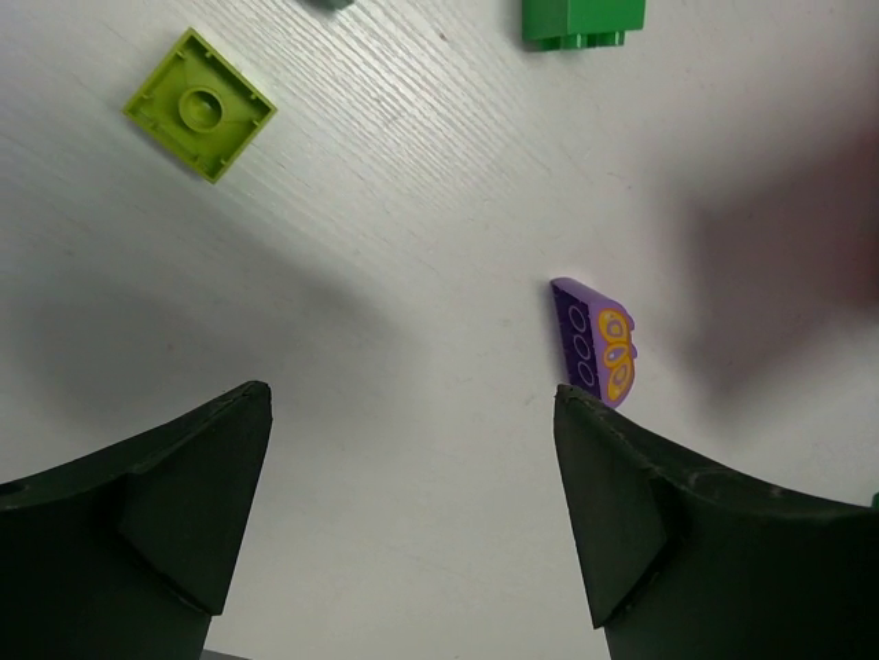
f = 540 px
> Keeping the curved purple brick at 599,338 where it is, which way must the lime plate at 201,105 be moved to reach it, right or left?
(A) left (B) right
(B) right
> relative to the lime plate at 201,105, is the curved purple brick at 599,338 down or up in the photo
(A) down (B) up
(A) down
